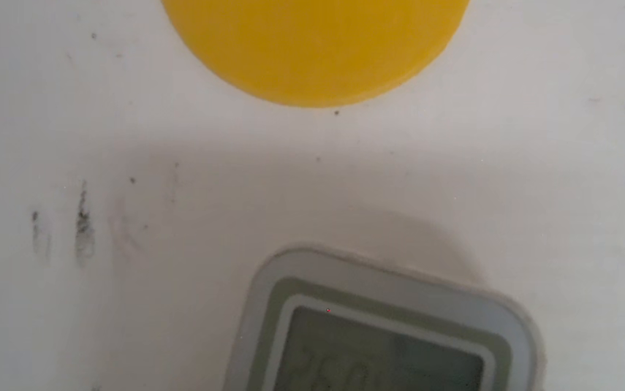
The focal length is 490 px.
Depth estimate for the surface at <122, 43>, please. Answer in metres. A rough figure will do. 0.11 metres
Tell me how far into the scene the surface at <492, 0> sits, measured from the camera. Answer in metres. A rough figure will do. 0.11 metres
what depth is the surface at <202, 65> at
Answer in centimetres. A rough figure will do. 11 centimetres
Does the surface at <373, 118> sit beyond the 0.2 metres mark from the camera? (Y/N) N
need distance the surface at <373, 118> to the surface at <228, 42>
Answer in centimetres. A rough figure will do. 4 centimetres
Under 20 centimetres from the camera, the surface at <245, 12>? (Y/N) Y
